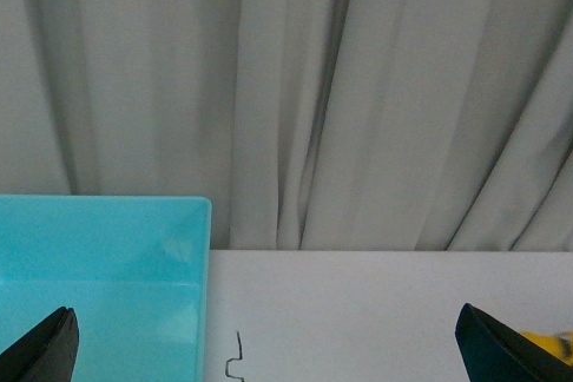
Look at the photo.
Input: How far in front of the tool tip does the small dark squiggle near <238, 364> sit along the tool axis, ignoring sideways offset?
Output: About 8.5 inches, forward only.
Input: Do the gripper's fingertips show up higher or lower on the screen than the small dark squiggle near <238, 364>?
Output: The gripper's fingertips are higher in the photo.
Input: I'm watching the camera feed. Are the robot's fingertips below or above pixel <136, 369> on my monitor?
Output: The robot's fingertips appear above pixel <136, 369> in the photo.
